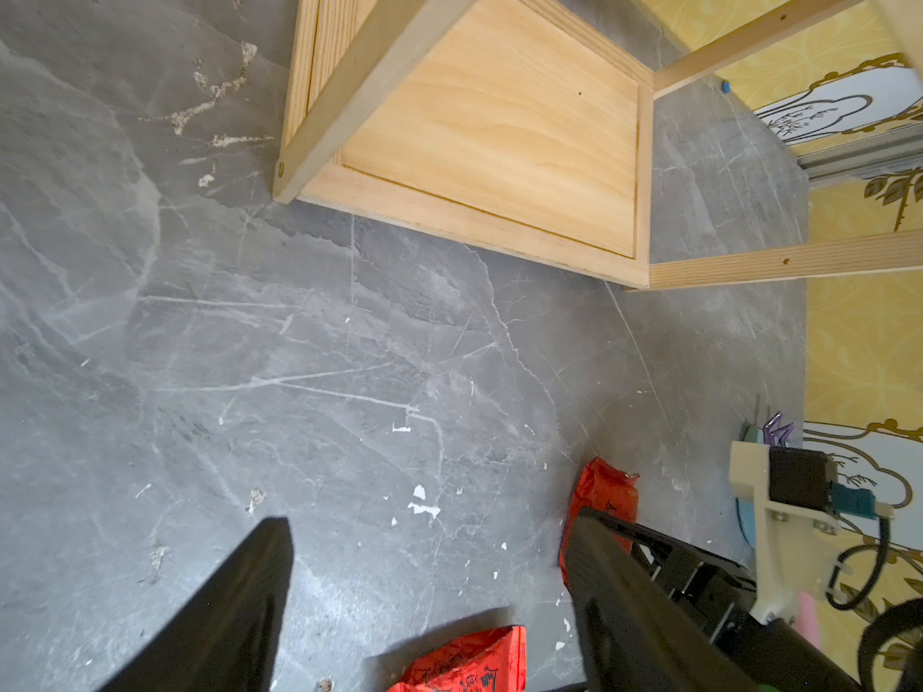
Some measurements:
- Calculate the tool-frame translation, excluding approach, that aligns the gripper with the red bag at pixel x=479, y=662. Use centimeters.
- right by 3.4cm, then down by 20.4cm
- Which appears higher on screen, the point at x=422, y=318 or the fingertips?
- the point at x=422, y=318
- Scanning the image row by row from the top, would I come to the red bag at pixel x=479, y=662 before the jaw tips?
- no
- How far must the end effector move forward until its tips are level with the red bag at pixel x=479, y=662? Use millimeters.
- 71mm
